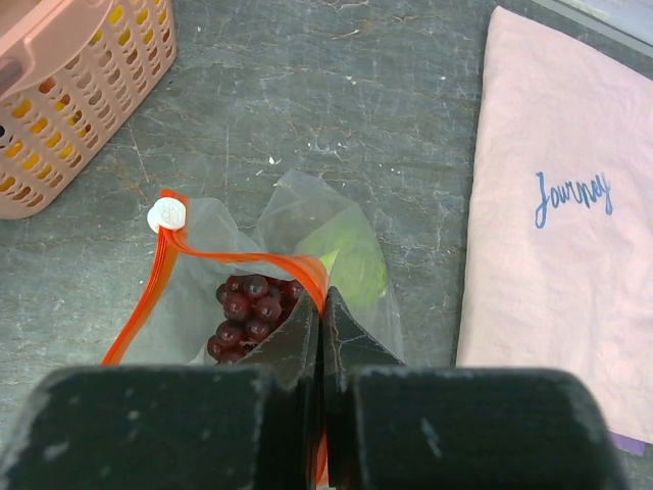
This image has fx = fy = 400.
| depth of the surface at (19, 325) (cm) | 32.4 |
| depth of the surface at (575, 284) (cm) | 39.0 |
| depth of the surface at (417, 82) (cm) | 44.0 |
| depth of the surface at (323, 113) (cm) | 41.1 |
